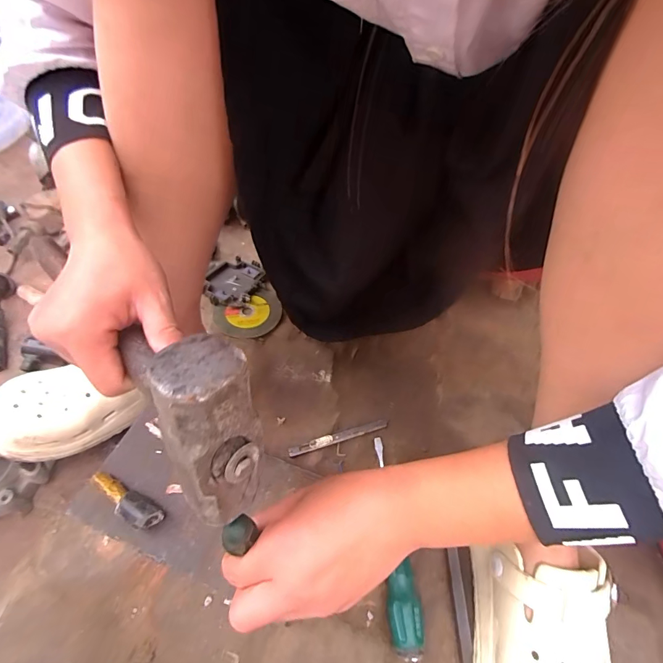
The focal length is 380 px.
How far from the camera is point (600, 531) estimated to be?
0.619 feet

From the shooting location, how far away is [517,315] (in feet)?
1.937

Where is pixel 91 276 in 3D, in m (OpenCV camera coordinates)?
(-0.152, -0.034, 0.239)

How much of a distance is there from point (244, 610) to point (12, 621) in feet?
0.911

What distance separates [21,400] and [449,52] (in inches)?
18.57

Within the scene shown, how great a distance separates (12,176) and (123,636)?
93.5 centimetres

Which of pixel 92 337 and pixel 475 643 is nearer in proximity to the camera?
pixel 92 337

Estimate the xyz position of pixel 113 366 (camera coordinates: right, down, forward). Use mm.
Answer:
(-137, 22, 238)

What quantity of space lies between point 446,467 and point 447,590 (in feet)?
0.696

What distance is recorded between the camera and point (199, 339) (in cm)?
18.7

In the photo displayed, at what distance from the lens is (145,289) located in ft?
0.811

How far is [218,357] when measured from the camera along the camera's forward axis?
0.176 metres

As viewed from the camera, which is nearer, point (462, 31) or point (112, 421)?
point (462, 31)

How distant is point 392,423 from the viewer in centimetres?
47.4

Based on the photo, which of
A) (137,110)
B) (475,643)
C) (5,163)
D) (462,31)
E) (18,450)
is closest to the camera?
(462,31)

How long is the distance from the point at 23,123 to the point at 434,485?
3.889ft

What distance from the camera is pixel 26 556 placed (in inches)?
14.78

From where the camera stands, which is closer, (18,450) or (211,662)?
(211,662)

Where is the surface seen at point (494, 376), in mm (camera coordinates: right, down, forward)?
(223, 62, 523)

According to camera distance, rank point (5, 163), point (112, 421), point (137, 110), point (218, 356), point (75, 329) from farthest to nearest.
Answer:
point (5, 163) > point (112, 421) > point (137, 110) > point (75, 329) > point (218, 356)

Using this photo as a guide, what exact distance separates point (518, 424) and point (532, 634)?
0.229 metres

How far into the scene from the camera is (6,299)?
565 mm

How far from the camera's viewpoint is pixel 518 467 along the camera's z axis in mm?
209
